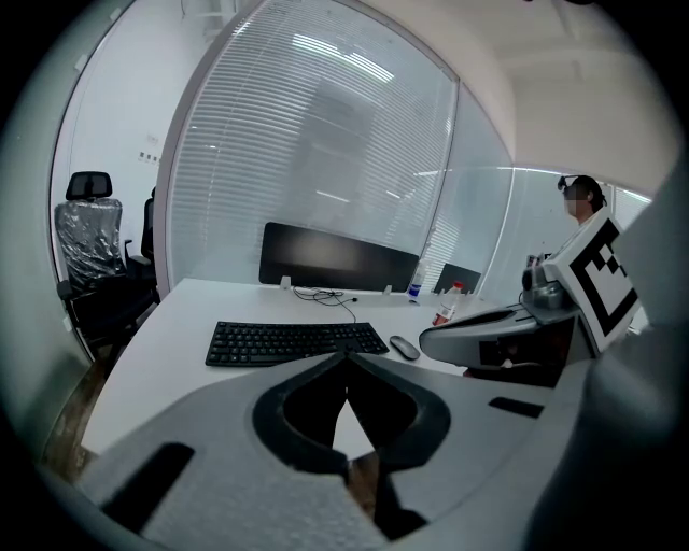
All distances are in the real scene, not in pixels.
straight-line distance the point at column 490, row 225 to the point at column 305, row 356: 1817 millimeters
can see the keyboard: True
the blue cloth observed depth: Can't see any blue cloth
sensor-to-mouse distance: 454 millimeters
